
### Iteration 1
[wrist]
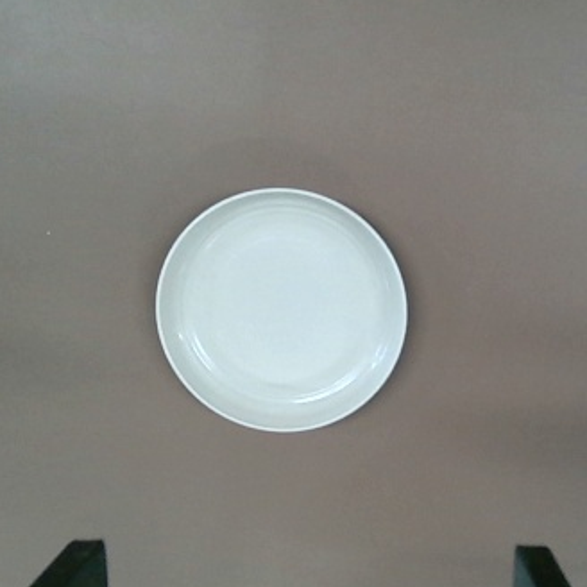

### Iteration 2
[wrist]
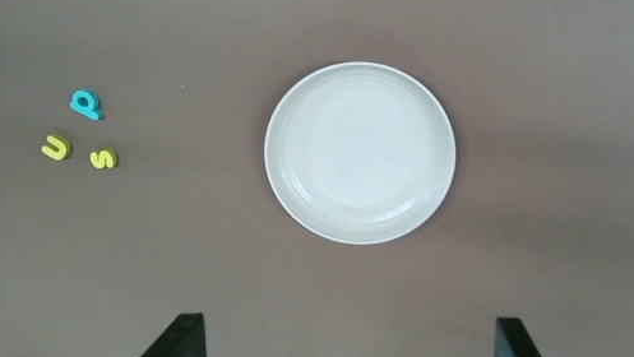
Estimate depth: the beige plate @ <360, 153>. 53.7 cm.
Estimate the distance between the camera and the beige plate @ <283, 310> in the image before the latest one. 57.1 cm or so.
